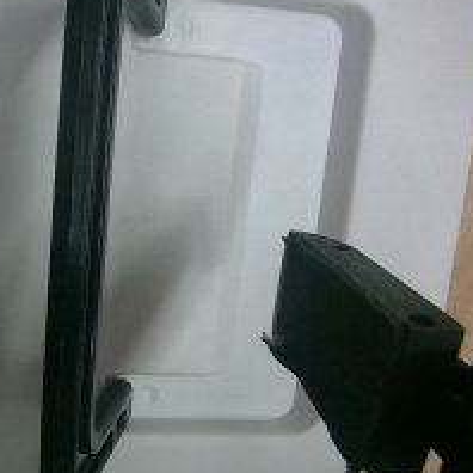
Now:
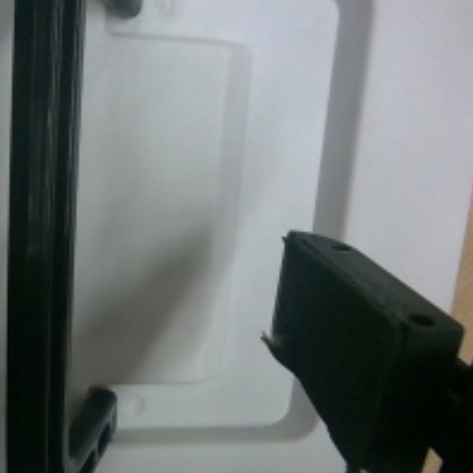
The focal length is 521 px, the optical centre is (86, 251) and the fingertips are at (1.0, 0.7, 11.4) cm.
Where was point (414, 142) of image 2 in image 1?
[410, 155]
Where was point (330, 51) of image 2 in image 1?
[334, 71]
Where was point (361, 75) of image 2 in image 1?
[362, 93]
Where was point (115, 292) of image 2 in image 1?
[132, 287]
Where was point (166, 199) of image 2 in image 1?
[180, 201]
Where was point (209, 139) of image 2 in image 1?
[221, 147]
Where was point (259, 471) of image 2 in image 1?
[263, 463]
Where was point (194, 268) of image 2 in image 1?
[203, 266]
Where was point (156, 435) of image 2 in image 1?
[167, 425]
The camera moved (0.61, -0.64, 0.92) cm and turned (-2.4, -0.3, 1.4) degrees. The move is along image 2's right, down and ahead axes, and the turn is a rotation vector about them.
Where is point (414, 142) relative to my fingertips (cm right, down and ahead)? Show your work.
Match in image 1: (410, 155)
Lens distortion: small
Corrected for the turn = (410, 155) rotated by (2.4, 0.3, -1.4) degrees = (414, 124)
Disparity in y = 124 - 142 = -18 px
Pixels from centre = 124 - 251 = -127 px
Depth = (focal length * move down - pixels from centre * move ahead) / disparity = (521 * (-0.64) - (-127) * 0.92) / (-18) = (-333.44 - (-116.84)) / (-18) = -216.6 / (-18) = 12.0 cm
Right of the camera = (x - centre x) * depth / focal length = (414 - 86) * 12.0 / 521 = 7.6 cm
Down from the camera = (y - centre y) * depth / focal length = (142 - 251) * 12.0 / 521 = -2.5 cm
From the fingertips = (right, down, depth) - fingertips = (7.6, -2.5, 12.0) - (1.0, 0.7, 11.4) = (6.6, -3.2, 0.6) cm
Is that point where the fingertips would close? no
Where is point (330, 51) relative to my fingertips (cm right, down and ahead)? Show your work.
Match in image 1: (334, 71)
Lens distortion: small
Corrected for the turn = (334, 71) rotated by (2.4, 0.3, -1.4) degrees = (336, 40)
Disparity in y = 40 - 51 = -11 px
Pixels from centre = 40 - 251 = -211 px
Depth = (focal length * move down - pixels from centre * move ahead) / disparity = (521 * (-0.64) - (-211) * 0.92) / (-11) = (-333.44 - (-194.12)) / (-11) = -139.32 / (-11) = 12.7 cm
Right of the camera = (x - centre x) * depth / focal length = (330 - 86) * 12.7 / 521 = 5.9 cm
Down from the camera = (y - centre y) * depth / focal length = (51 - 251) * 12.7 / 521 = -4.9 cm
From the fingertips = (right, down, depth) - fingertips = (5.9, -4.9, 12.7) - (1.0, 0.7, 11.4) = (4.9, -5.6, 1.3) cm
Is that point where the fingertips would close? no
